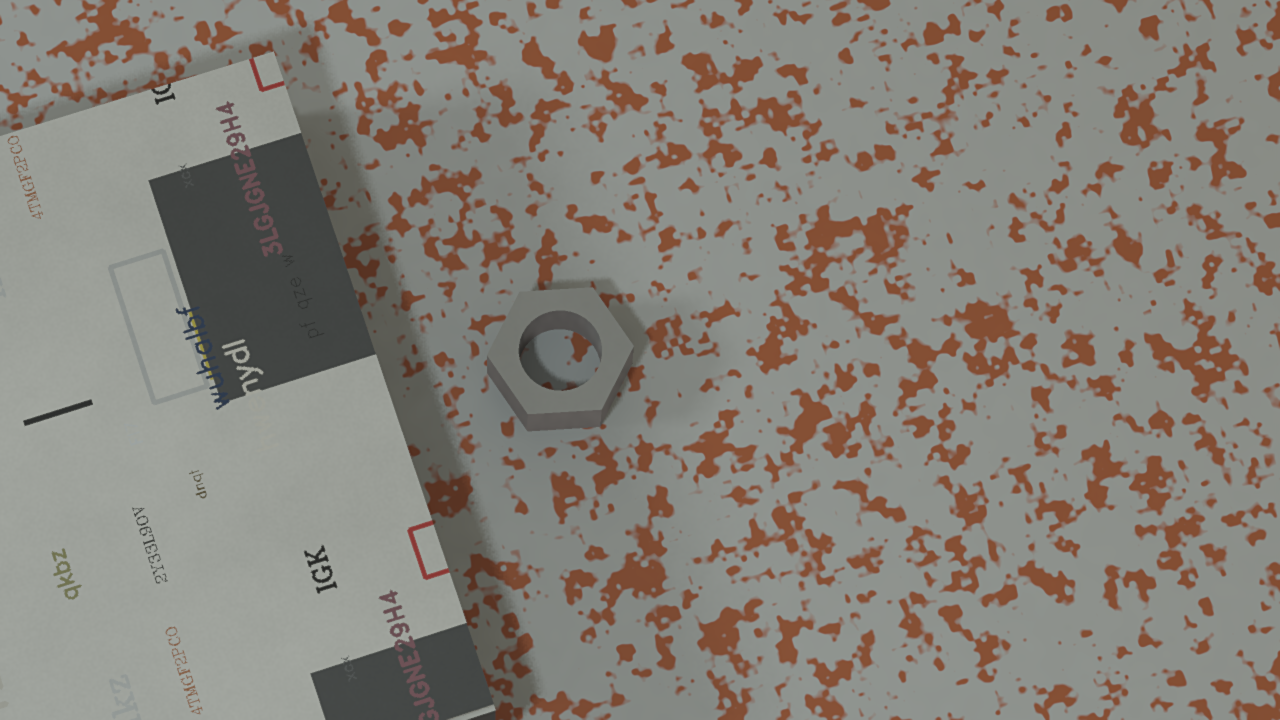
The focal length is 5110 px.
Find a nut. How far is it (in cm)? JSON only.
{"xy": [569, 316], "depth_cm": 103.1}
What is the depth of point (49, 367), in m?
1.00
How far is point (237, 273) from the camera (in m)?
1.00
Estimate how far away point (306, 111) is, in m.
1.05
